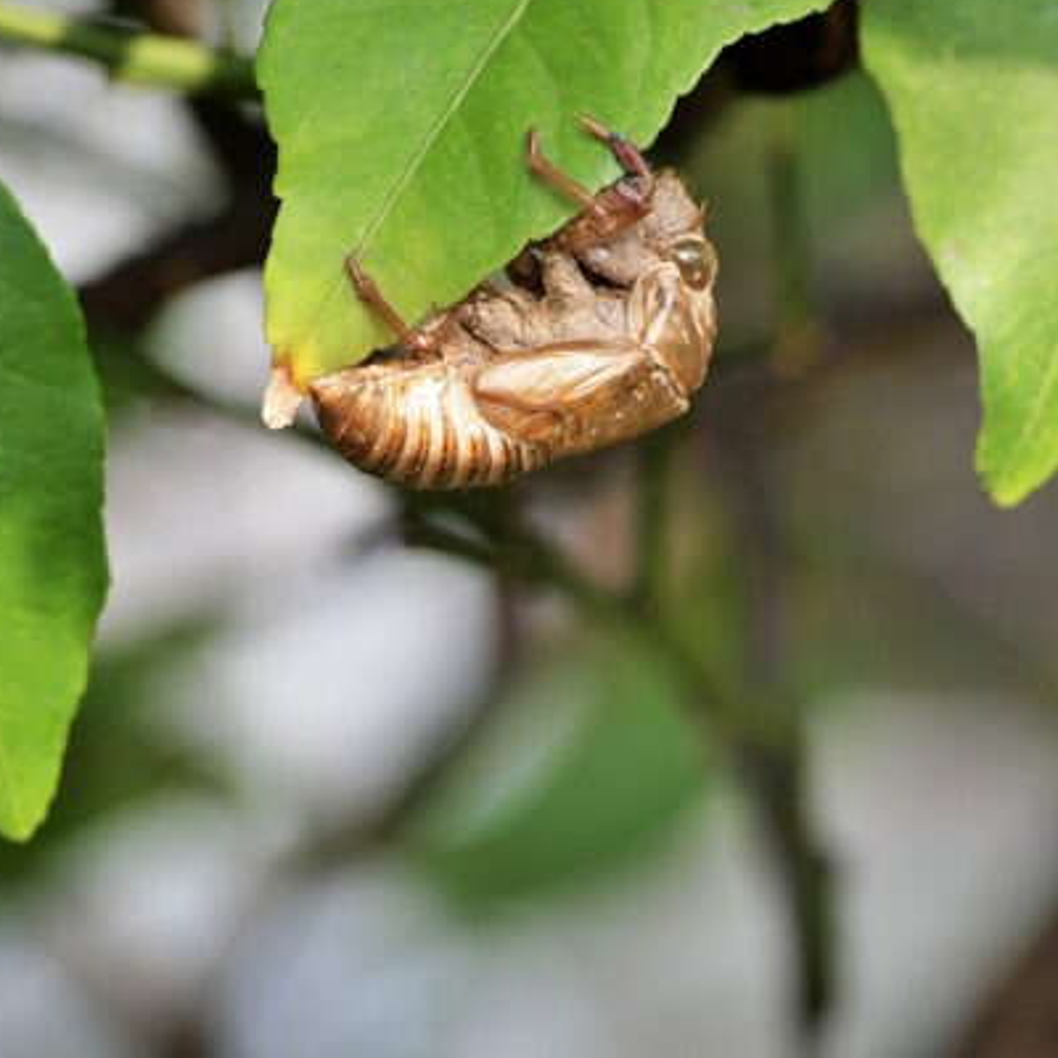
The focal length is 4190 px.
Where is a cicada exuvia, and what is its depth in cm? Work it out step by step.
Position in the image: (540, 342)
Edges: (350, 458), (704, 236)
Apparent size = sqrt((704 - 350)^2 + (458 - 236)^2) = 418 px
Actual size: about 2.7 cm
Distance = focal length * actual size / apparent size = 4190 * 2.7 / 418 = 27.1 cm
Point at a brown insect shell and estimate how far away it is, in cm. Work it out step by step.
Position in the image: (662, 284)
Edges: (657, 173), (686, 395)
Apparent size = sqrt((686 - 657)^2 + (395 - 173)^2) = 224 px
Actual size: about 1.5 cm
Distance = focal length * actual size / apparent size = 4190 * 1.5 / 224 = 28.1 cm
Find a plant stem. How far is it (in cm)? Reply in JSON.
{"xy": [33, 25], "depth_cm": 28.1}
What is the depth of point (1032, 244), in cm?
24.7
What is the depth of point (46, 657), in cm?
25.0
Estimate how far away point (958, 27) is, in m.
0.248
